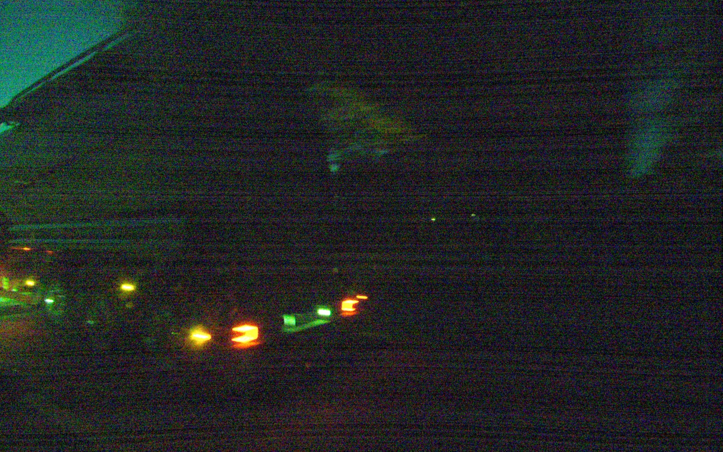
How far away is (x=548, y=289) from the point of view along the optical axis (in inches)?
391

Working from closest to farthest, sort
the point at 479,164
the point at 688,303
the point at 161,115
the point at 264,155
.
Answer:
the point at 264,155 < the point at 161,115 < the point at 688,303 < the point at 479,164

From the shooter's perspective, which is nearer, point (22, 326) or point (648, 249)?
point (22, 326)

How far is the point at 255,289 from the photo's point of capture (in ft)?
10.9

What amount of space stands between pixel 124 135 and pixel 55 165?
1.84 meters

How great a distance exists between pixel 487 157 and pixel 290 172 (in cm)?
1264

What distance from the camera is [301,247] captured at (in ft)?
11.3

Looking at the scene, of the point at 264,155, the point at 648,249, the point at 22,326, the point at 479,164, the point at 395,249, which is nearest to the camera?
the point at 264,155

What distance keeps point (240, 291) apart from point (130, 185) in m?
2.11

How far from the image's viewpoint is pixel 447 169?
11.4 m

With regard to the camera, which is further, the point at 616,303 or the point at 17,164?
the point at 616,303

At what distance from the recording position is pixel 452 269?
11222 millimetres

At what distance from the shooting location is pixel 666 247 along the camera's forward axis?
10.3 metres

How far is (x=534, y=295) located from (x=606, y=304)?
1.85 m

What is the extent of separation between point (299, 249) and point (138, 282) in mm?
1850

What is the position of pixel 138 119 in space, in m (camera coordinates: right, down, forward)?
(-2.29, -1.12, 3.79)

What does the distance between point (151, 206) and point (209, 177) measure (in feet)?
3.02

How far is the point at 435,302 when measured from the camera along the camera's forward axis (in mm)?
8920

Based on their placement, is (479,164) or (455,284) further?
(479,164)

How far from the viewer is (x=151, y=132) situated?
3.70m

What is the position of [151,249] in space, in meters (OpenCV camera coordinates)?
(-2.12, 0.16, 3.72)

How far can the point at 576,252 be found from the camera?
1167 centimetres

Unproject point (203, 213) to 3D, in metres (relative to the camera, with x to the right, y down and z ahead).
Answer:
(-1.73, -0.21, 4.02)
